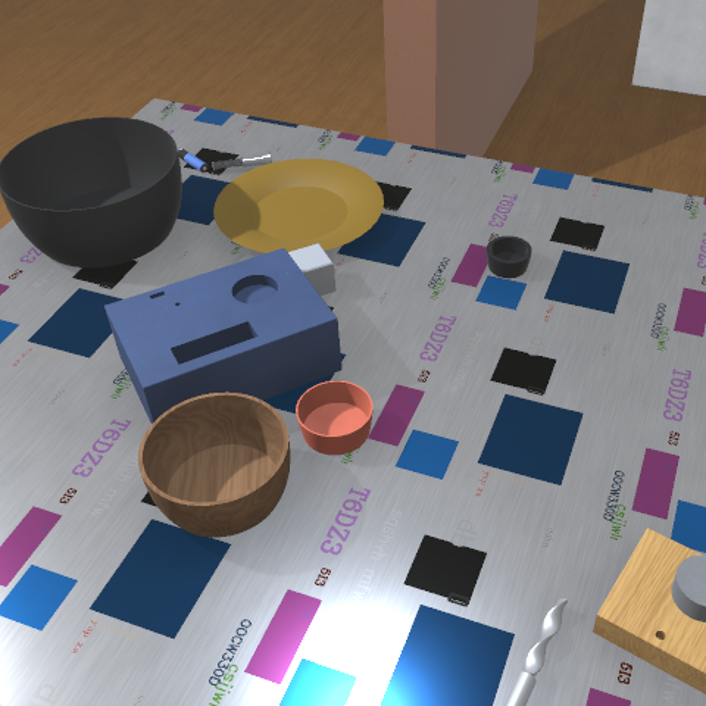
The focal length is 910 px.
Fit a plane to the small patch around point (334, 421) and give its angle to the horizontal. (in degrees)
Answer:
0°
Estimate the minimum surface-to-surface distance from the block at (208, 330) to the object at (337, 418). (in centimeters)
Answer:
2.8 centimetres
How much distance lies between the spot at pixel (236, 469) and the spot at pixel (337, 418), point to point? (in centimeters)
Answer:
8.7 centimetres
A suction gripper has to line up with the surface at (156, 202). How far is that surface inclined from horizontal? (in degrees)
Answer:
87°
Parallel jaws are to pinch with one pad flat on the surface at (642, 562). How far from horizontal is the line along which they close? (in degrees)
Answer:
90°
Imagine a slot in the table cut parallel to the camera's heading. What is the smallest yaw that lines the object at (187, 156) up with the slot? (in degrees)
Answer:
39°
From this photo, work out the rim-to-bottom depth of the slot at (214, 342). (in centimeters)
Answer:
1.9 centimetres
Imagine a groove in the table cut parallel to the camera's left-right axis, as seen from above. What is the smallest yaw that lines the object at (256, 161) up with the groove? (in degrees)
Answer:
10°
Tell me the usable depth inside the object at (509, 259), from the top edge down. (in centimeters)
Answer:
1.5 centimetres
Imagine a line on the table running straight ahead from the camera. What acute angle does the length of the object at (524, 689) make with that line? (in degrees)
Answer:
33°
